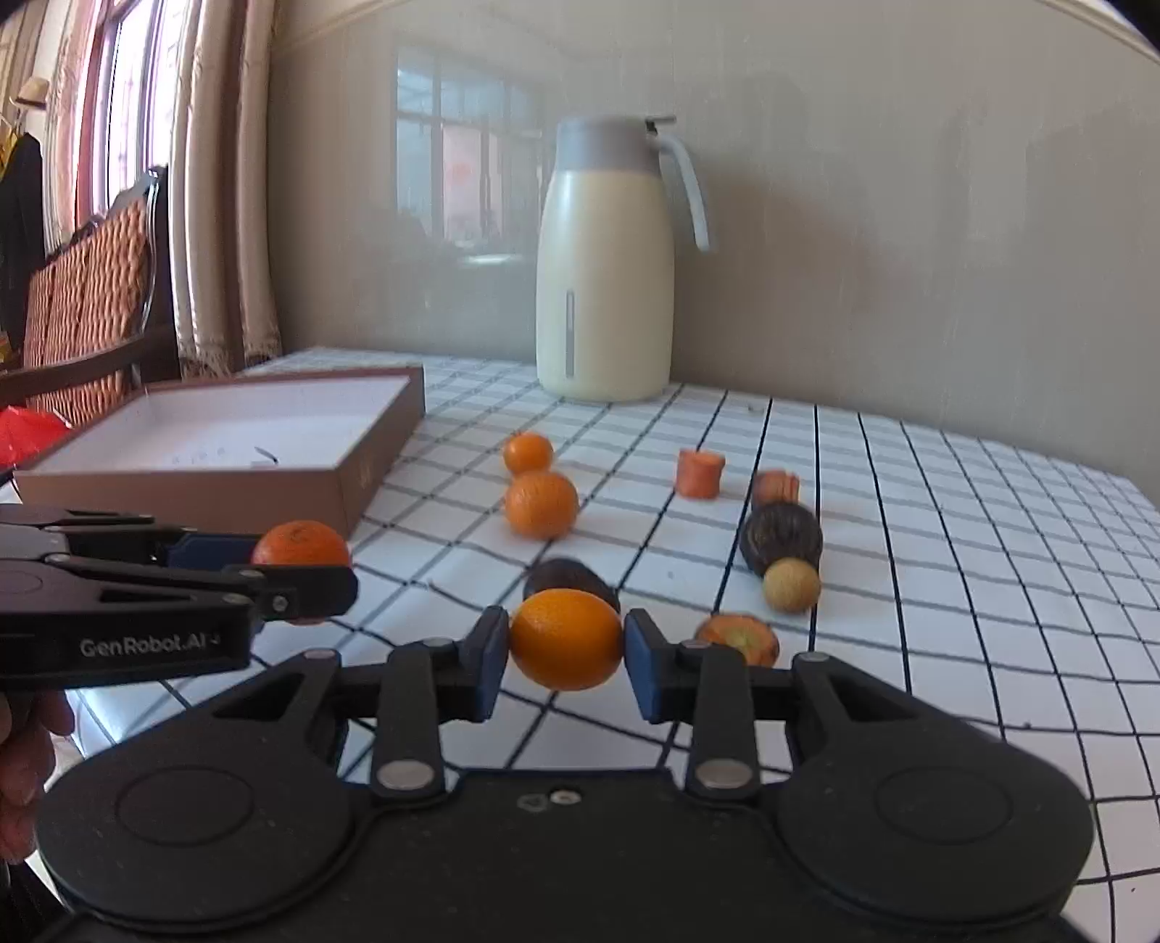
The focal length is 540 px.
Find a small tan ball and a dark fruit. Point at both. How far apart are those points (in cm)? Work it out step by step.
Small tan ball: pixel (791, 584), depth ≈ 22.8 cm
Dark fruit: pixel (549, 574), depth ≈ 22.5 cm
Gap across the image ≈ 10.9 cm
Depth gap = 22.8 - 22.5 = 0.3 cm
Total distance = sqrt(gap across the image^2 + depth gap^2) = sqrt(10.9^2 + 0.3^2) = 10.9 cm
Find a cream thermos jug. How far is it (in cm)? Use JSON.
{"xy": [606, 231], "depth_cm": 43.2}
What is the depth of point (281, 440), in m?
0.42
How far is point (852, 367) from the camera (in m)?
0.51
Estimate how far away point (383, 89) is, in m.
0.58
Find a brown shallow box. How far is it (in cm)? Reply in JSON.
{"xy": [239, 453], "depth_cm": 39.6}
